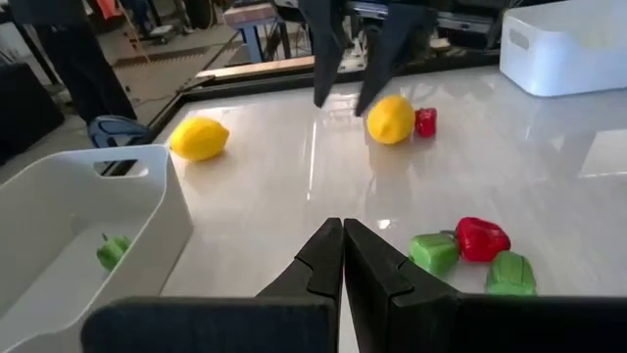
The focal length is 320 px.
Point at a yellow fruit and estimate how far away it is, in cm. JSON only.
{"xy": [201, 135], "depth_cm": 38.2}
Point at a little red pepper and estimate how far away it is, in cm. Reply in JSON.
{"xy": [482, 236], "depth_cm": 22.0}
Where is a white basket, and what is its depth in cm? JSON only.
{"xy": [66, 205], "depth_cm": 31.0}
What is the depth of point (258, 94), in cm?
55.1
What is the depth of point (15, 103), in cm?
239.9
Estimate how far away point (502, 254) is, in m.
0.211
